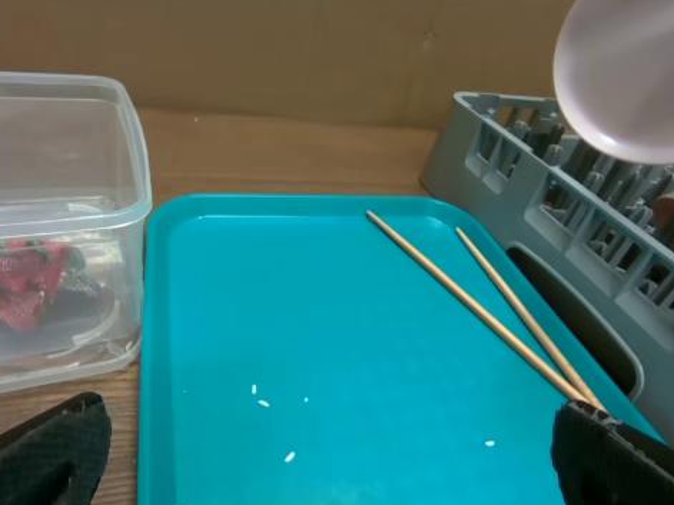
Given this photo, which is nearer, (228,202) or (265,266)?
(265,266)

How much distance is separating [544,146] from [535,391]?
0.34 metres

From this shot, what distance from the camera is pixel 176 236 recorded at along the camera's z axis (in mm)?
366

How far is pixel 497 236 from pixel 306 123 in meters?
0.29

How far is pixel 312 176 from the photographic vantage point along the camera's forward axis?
0.49m

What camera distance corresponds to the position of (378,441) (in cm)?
26.1

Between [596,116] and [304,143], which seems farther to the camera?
[304,143]

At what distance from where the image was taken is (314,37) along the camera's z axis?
0.55m

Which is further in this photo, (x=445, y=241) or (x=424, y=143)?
(x=424, y=143)

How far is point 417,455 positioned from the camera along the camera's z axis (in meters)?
0.26

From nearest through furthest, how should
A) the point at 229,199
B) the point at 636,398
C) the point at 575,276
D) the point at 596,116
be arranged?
the point at 636,398
the point at 575,276
the point at 229,199
the point at 596,116

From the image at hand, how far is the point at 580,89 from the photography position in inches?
17.36

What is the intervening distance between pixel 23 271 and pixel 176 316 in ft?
0.33

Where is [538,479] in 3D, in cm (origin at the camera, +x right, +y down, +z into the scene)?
(11.4, 12.9, 26.2)

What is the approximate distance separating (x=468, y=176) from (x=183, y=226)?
0.902 feet

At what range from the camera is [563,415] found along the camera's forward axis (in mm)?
93

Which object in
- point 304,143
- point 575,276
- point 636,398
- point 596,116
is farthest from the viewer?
point 304,143

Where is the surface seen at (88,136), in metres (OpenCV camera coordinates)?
(-0.184, -0.086, 0.340)

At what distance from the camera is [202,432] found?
24.5cm

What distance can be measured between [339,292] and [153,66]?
1.190 feet

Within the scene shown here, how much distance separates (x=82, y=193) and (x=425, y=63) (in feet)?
1.46

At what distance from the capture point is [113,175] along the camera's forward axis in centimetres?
35.8

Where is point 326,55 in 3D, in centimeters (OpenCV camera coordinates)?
(-1.2, -24.0, 56.5)
